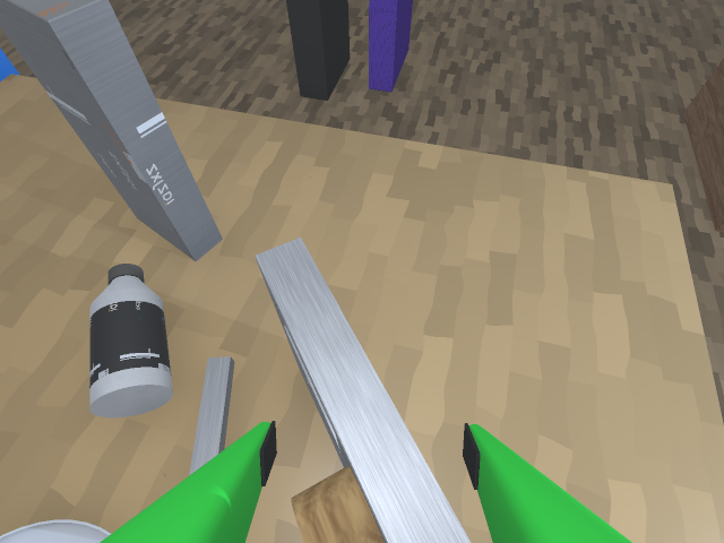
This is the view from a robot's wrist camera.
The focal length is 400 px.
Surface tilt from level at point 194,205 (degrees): 90°
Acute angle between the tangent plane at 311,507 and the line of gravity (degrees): 59°
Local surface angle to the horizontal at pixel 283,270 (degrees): 0°
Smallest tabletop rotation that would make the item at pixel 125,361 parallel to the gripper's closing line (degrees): 69°
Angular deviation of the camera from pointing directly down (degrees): 34°
